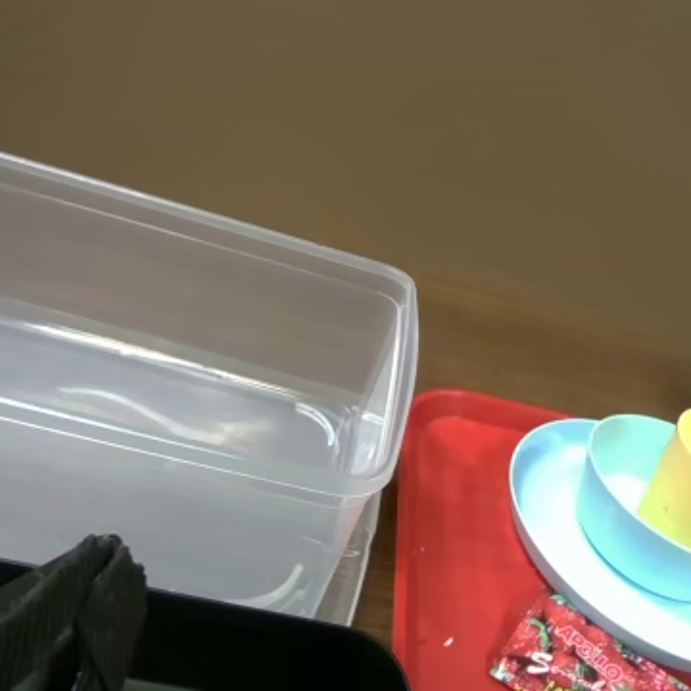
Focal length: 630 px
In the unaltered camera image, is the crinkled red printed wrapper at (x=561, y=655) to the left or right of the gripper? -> Right
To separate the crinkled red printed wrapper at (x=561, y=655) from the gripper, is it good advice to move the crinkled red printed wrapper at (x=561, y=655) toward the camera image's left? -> No
